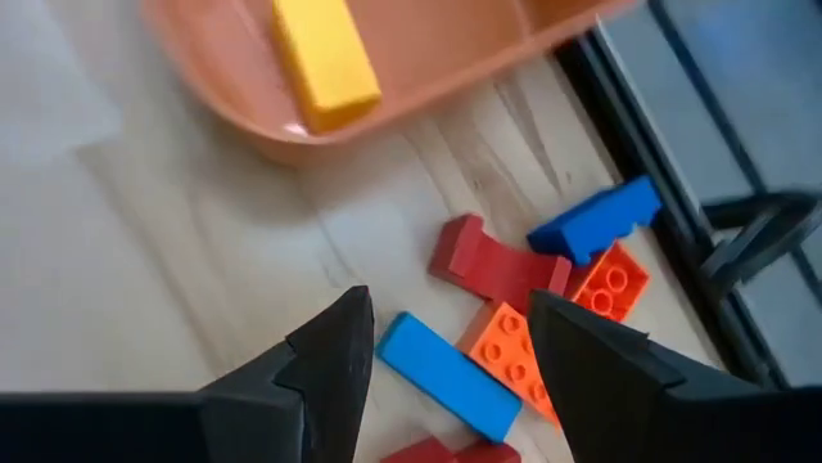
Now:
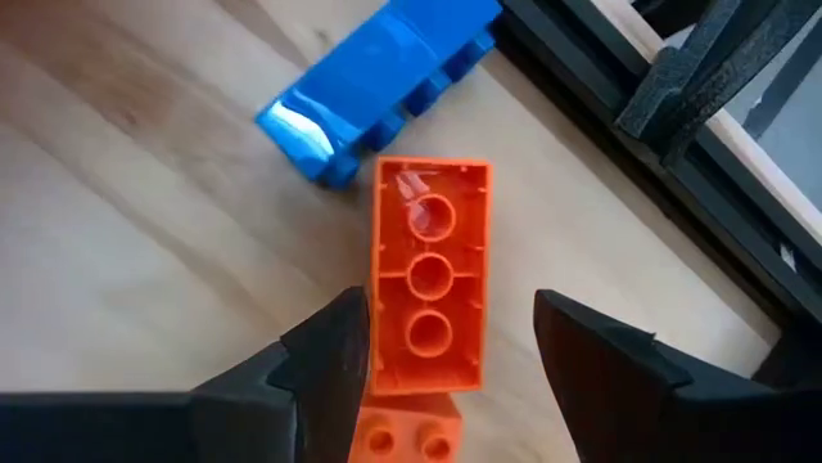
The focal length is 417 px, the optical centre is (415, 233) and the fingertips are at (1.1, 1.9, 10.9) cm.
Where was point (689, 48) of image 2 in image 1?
[736, 242]
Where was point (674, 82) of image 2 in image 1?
[728, 258]
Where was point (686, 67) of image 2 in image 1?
[734, 252]
